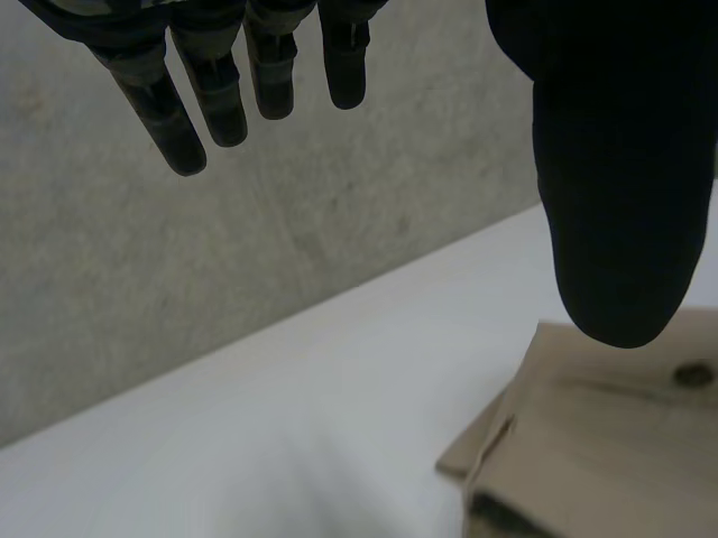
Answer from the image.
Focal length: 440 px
Prompt: What's the z-distance of the point at (12, 235) from the camera, in mm?
Response: 575

Prompt: What distance separates the point at (5, 108) from the camera, in mm?
Response: 553

Prompt: What's the z-distance of the point at (39, 418) from the camera, in mm?
Response: 615

Prompt: Estimate depth: the point at (392, 519). I need it in mm.
Response: 292

Prompt: Of the point at (398, 401) and the point at (146, 362), which is a longer way from the camera?
Response: point at (146, 362)

Prompt: Any idea how far the point at (5, 108) is from the point at (12, 235), in mm?
Response: 162

Prompt: What's the distance from my viewpoint to the point at (255, 417), in mm?
Response: 471

